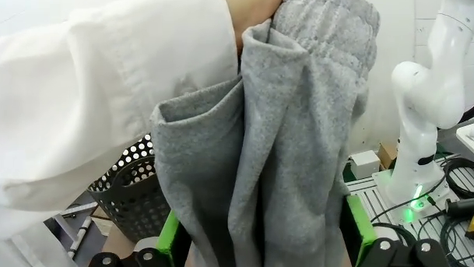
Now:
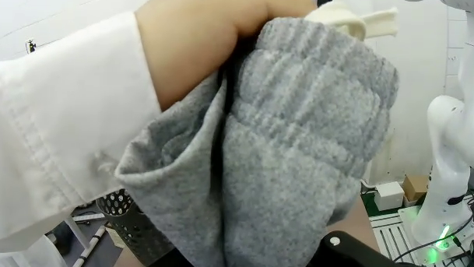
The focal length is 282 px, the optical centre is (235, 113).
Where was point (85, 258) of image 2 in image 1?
[75, 251]
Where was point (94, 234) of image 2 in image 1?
[81, 226]
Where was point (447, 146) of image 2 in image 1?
[412, 109]
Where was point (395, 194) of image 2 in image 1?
[371, 162]
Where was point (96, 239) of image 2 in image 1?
[83, 230]
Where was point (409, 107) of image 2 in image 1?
[379, 77]
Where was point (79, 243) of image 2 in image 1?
[67, 236]
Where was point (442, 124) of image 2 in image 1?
[406, 88]
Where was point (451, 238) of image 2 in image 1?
[425, 198]
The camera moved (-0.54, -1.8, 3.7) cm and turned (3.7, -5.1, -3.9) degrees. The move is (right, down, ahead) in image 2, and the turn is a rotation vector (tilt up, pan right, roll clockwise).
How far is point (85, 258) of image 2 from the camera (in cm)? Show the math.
Match in image 1: (75, 251)
Lens distortion: too large to triangulate
Depth by eye ~ 160.5 cm
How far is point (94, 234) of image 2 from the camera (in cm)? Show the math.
Match in image 1: (81, 226)
Lens distortion: too large to triangulate
Depth by eye ~ 185.7 cm
